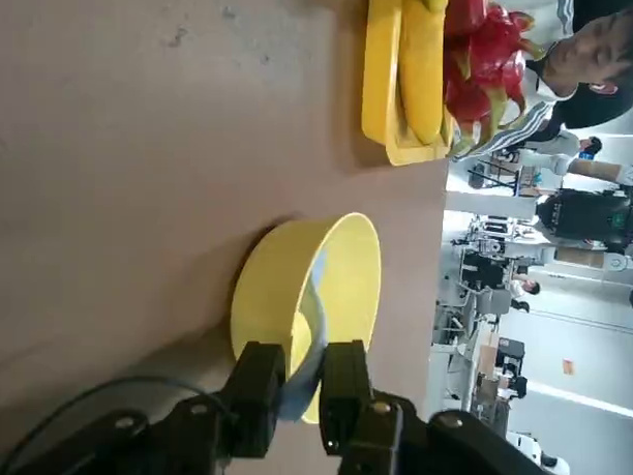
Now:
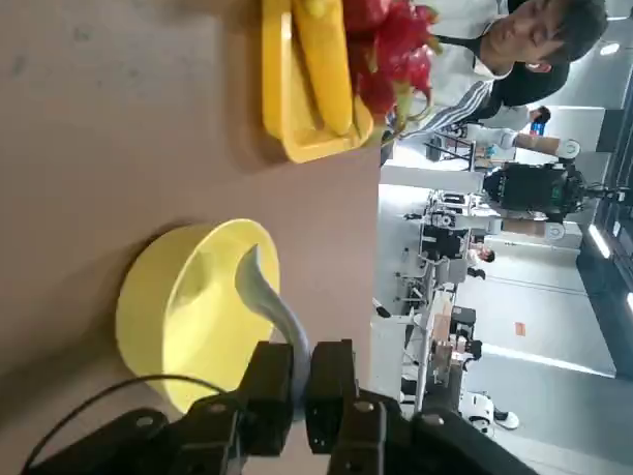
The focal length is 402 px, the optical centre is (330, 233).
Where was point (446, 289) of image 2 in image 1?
[488, 320]
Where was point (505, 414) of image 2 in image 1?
[553, 460]
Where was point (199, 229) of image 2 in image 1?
[318, 220]
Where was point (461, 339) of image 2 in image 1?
[507, 374]
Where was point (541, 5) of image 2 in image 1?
[607, 25]
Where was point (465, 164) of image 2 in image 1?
[510, 191]
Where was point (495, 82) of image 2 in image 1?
[557, 104]
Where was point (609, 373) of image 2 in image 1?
out of view
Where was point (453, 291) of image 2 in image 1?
[495, 323]
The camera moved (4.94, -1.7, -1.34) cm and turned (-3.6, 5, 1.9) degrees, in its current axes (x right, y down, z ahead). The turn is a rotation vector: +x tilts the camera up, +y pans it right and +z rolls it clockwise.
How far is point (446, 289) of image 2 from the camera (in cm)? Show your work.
Match in image 1: (488, 320)
Lens distortion: small
With the camera's turn undone = (488, 320) rotated by (3.6, -5, -1.9) degrees = (450, 287)
Shift in x = 450 - 446 = 4 px, too small to triangulate
Estimated depth ≈ 578.3 cm
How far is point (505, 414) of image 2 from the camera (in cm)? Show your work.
Match in image 1: (553, 460)
Lens distortion: small
With the camera's turn undone = (553, 460) rotated by (3.6, -5, -1.9) degrees = (509, 413)
Shift in x = 509 - 505 = 4 px, too small to triangulate
Estimated depth ≈ 402.3 cm
